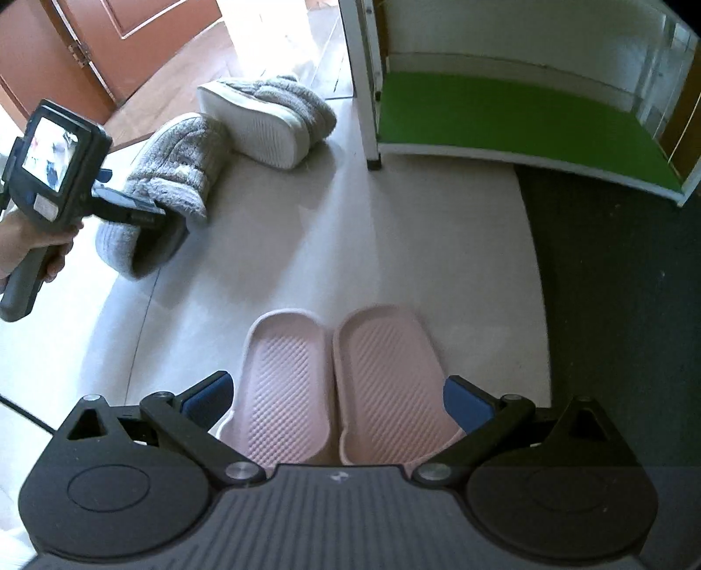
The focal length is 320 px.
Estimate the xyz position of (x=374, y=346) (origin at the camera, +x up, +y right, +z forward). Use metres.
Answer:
(-0.045, 0.023, 0.250)

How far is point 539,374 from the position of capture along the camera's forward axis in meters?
0.23

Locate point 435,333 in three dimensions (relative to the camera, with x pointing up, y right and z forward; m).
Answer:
(-0.036, 0.076, 0.259)

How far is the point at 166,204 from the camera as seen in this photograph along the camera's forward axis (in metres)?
0.30

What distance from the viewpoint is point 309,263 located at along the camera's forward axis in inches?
12.00

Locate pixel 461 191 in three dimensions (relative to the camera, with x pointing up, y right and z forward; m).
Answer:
(0.110, 0.131, 0.327)

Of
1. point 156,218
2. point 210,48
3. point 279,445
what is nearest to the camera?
point 279,445

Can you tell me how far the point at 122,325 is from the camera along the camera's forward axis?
0.27 m

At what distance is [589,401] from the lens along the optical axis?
0.07 meters

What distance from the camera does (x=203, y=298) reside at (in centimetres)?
29.7

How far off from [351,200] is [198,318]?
202 mm

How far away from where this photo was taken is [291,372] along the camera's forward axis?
0.23 m

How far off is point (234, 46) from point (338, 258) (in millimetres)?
774

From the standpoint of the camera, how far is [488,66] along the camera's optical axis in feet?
1.23

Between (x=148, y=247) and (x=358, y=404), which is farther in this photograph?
(x=148, y=247)

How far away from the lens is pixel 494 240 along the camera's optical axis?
0.29m

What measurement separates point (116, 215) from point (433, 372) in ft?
1.01

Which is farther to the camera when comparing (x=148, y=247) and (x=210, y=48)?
(x=210, y=48)

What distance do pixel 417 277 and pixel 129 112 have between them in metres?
0.85

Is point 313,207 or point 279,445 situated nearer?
point 279,445

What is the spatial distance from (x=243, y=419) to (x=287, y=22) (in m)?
0.98

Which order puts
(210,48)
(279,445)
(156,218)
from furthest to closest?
(210,48)
(156,218)
(279,445)

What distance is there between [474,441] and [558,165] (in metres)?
0.36
